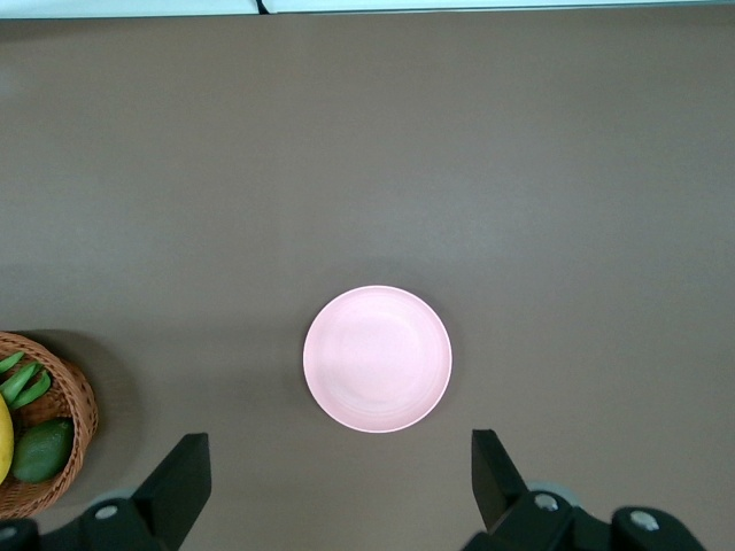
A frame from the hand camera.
1. Do I correct left or right to get aligned with the pink plate at (376,349)?
Right.
2. How far is the pink plate at (376,349) in front of your fingers, counting only the direction they point?
~0.435 metres.
